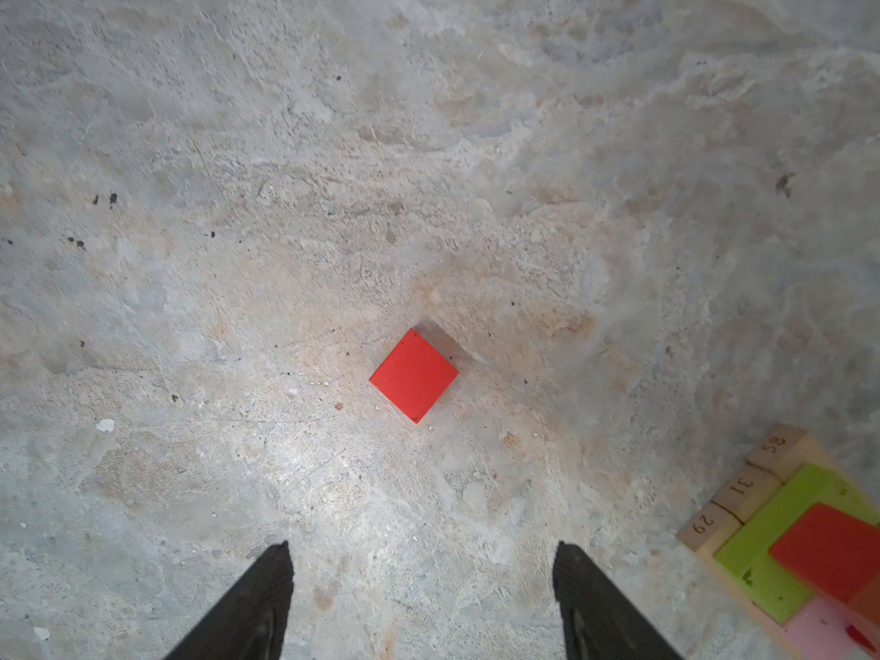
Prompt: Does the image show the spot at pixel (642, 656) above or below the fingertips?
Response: below

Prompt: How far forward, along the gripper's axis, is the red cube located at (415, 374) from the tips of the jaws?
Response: 0.086 meters

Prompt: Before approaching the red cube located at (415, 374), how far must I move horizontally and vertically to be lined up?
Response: 0.000 meters left; 0.004 meters up

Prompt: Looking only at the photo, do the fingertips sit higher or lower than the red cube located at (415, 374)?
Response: lower

